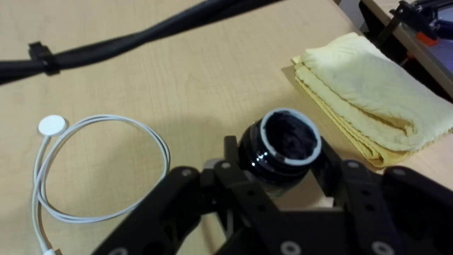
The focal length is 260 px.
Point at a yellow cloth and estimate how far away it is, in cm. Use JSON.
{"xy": [387, 112], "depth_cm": 33.7}
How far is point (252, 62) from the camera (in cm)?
42.6
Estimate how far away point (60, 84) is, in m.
0.350
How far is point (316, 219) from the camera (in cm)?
9.3
